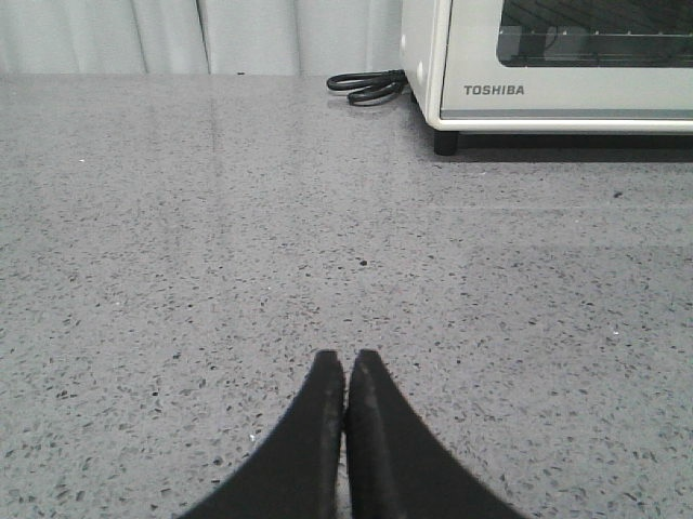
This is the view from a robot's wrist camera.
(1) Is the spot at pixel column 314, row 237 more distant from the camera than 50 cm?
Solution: no
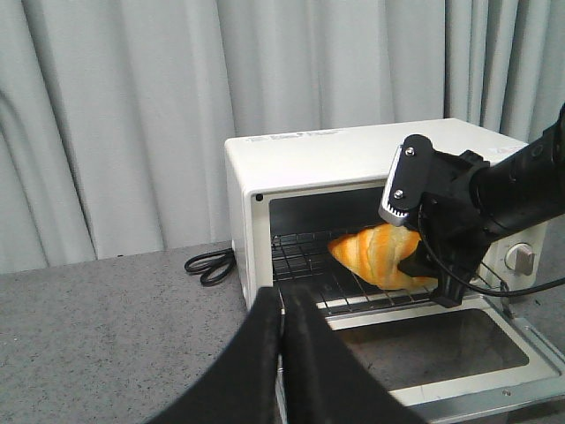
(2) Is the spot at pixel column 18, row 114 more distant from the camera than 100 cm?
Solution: no
